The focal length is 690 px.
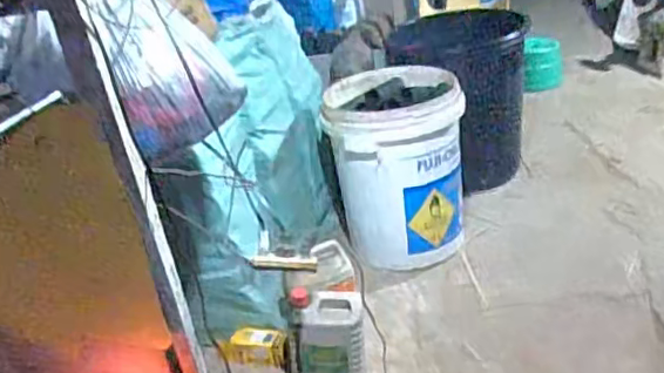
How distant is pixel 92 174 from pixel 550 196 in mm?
1503

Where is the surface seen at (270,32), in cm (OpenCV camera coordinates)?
(-17.2, -43.0, 191.9)

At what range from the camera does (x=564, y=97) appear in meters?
2.674

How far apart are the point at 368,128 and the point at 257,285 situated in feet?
1.594

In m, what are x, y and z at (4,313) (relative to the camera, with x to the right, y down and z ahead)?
(-0.583, 0.226, 1.223)

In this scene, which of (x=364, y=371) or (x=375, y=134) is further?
(x=375, y=134)

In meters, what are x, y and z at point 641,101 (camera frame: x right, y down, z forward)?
(1.152, -0.317, 2.562)

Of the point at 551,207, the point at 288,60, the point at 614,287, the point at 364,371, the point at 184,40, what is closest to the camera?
the point at 184,40

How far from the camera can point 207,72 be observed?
3.756 ft

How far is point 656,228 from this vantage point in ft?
6.208

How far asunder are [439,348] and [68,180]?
1012mm

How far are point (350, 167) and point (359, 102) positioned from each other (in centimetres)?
17.5

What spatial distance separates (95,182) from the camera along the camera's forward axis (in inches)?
47.65

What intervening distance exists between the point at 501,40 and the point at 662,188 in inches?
25.89

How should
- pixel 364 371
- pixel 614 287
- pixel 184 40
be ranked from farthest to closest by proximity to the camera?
1. pixel 614 287
2. pixel 364 371
3. pixel 184 40

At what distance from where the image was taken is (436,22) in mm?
2269

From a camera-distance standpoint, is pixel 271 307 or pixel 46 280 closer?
pixel 46 280

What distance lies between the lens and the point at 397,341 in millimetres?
1768

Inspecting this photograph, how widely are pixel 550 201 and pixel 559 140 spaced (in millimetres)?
314

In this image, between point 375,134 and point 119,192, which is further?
point 375,134

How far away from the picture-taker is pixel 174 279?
1.043 m

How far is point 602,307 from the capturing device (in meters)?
1.715

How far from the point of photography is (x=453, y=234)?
189.0cm
